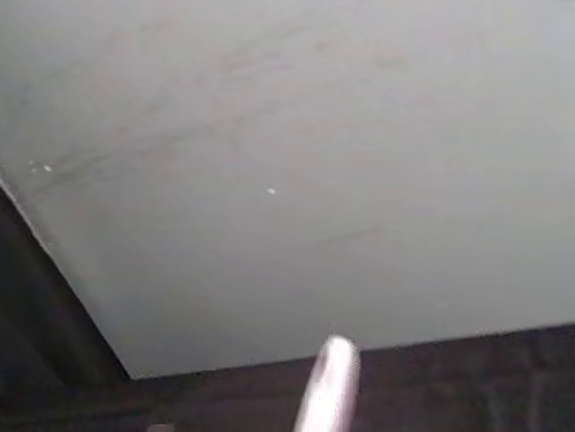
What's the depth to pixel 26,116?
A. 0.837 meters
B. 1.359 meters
A. 0.837 meters
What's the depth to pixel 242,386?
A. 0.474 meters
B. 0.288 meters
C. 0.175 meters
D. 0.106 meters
A. 0.474 meters
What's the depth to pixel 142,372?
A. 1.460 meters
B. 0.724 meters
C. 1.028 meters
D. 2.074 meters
C. 1.028 meters
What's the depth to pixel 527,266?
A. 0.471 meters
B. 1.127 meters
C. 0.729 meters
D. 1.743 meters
C. 0.729 meters
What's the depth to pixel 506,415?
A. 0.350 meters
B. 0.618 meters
A. 0.350 meters
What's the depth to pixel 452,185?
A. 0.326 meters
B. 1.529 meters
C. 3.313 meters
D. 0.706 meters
D. 0.706 meters
